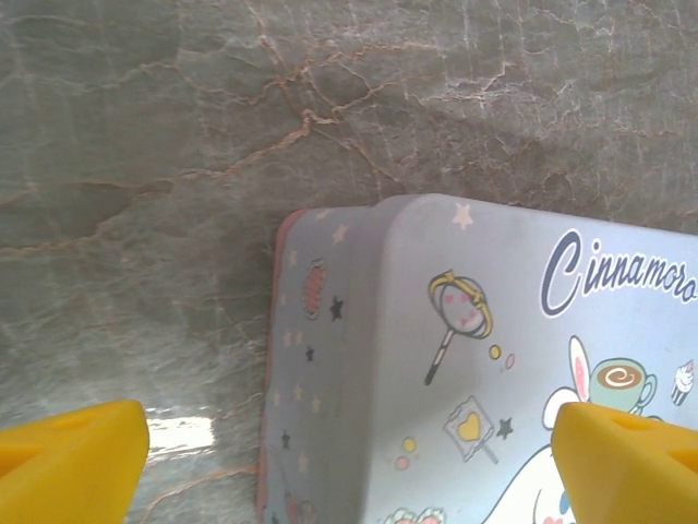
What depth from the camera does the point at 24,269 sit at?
0.393 ft

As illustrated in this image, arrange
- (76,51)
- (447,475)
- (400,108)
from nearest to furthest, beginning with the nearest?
1. (447,475)
2. (76,51)
3. (400,108)

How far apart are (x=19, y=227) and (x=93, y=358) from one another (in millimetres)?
43

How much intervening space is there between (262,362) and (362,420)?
7.6 cm

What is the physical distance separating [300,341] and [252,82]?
89 mm

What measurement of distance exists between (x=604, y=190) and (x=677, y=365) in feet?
0.424

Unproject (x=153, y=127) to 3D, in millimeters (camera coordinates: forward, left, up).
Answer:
(132, 59, 42)

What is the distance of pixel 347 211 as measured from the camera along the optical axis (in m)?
0.116

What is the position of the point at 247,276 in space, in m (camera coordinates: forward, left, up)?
(0.150, 0.034, -0.005)

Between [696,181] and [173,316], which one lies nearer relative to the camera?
[173,316]

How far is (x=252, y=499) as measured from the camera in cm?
15.8

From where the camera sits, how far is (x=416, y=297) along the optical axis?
0.088 metres

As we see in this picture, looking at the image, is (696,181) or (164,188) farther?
(696,181)

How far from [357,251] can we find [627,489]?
6.4cm

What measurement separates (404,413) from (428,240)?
0.036m

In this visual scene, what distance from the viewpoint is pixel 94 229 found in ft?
0.417

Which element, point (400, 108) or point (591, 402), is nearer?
point (591, 402)

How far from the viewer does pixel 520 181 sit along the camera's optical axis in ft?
0.693

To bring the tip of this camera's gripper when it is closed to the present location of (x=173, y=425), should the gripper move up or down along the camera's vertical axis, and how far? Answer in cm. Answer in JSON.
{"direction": "down", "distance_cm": 2.0}

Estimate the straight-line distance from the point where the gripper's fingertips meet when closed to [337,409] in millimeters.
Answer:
5

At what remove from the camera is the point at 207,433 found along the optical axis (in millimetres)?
148

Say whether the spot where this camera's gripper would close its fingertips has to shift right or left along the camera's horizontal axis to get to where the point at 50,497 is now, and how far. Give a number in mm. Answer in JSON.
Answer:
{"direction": "left", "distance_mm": 47}

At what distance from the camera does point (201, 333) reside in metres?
0.145

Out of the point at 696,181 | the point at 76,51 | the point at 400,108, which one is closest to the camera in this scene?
the point at 76,51

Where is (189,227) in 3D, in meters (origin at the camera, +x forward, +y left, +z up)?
(0.140, 0.050, 0.012)

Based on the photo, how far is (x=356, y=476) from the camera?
0.291ft

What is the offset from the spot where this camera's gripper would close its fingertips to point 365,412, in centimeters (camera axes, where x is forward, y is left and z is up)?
(-0.7, -0.3, 0.5)
